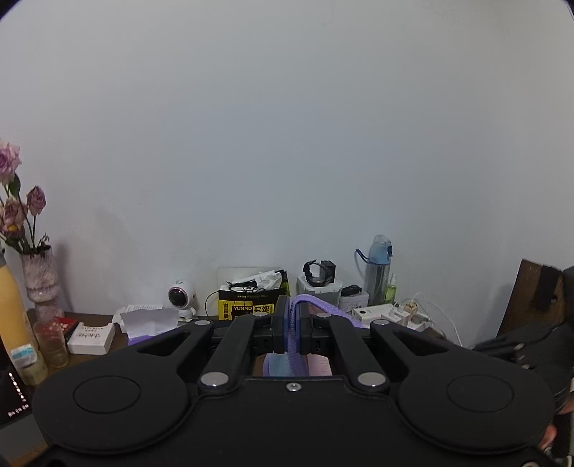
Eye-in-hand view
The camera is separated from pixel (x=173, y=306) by 0.714 m.
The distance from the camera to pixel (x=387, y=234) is 0.877 m.
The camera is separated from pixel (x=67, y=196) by 0.602 m.
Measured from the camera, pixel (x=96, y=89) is 0.551 m away.
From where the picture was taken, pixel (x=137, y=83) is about 0.587 m away.
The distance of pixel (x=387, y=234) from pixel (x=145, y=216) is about 0.769 m.
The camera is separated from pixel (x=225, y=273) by 0.768 m.
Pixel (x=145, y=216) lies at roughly 0.686 m from the camera.
